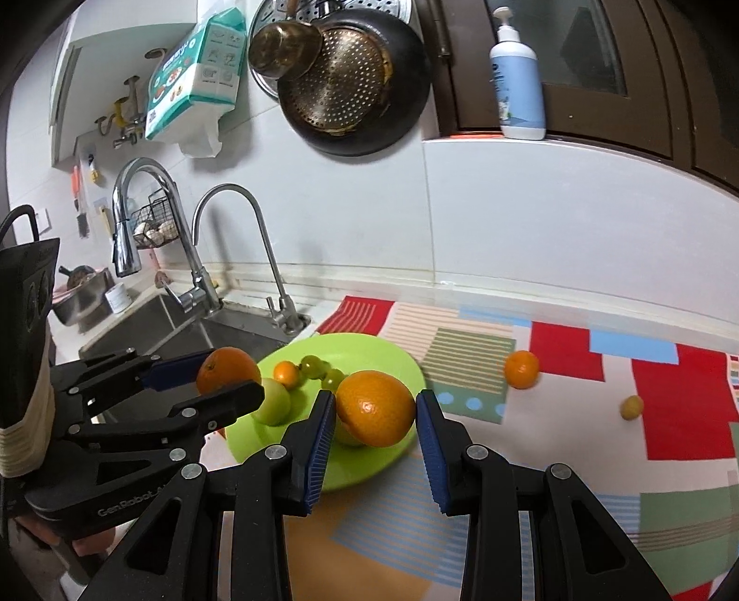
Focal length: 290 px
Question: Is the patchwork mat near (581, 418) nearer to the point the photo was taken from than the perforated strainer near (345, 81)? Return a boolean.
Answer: true

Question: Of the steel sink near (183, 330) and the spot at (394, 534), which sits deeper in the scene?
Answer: The steel sink near (183, 330), I'd say.

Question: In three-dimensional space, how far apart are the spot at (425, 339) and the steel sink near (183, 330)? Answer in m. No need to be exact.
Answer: My estimate is 0.53 m.

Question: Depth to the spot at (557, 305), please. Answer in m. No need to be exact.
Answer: 0.32 m from the camera.

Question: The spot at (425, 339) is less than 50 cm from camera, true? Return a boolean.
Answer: true

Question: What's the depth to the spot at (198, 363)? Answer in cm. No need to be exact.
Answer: Somewhere near 16 cm.

